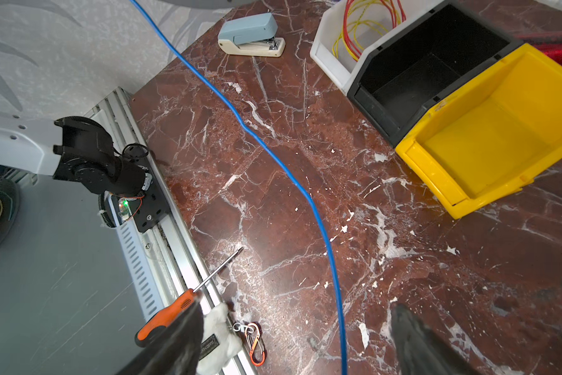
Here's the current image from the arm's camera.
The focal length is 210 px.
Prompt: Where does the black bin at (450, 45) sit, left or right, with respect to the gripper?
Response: right

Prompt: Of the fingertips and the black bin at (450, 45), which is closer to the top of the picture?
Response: the black bin at (450, 45)

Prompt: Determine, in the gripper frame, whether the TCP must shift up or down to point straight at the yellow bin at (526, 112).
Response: up

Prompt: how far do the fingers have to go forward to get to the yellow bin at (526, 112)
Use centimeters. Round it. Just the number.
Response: 24

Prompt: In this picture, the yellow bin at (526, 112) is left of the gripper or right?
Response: right

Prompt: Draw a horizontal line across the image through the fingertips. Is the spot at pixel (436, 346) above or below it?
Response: below

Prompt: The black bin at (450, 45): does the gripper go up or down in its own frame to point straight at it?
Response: up

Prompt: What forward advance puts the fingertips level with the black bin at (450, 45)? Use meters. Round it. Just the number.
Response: 0.34

